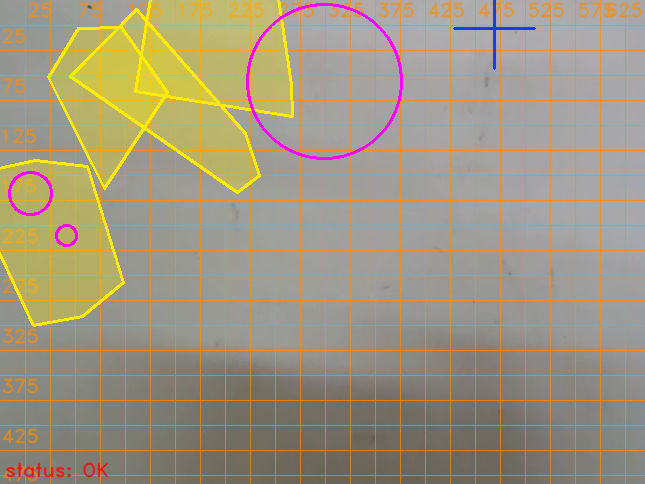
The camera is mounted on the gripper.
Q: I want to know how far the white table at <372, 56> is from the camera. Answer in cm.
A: 20.6 cm.
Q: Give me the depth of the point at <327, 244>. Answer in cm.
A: 17.6 cm.
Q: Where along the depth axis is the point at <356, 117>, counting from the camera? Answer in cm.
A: 19.7 cm.
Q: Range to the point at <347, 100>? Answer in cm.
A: 20.0 cm.
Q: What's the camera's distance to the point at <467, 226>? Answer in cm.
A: 16.8 cm.
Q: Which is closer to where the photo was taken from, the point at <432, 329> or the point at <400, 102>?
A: The point at <432, 329>.
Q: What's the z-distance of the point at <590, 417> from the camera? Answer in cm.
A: 13.8 cm.
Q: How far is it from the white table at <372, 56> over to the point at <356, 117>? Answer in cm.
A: 2.7 cm.
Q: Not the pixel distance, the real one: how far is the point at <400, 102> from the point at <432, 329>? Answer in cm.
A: 8.1 cm.
